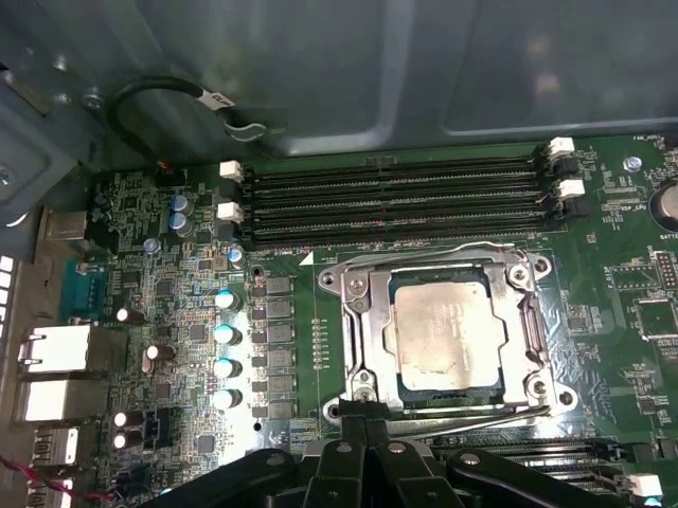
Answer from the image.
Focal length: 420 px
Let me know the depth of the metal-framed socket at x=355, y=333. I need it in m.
The metal-framed socket at x=355, y=333 sits about 0.18 m away.
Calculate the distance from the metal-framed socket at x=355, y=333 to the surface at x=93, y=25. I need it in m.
About 0.14 m, straight-line.
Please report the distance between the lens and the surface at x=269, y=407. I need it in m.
About 0.17 m.
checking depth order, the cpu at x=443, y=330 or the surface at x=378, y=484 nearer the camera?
The nearer one is the surface at x=378, y=484.
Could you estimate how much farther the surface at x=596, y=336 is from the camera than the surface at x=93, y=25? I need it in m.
That's about 0.05 m.
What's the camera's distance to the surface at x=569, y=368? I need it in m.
Its depth is about 0.17 m.
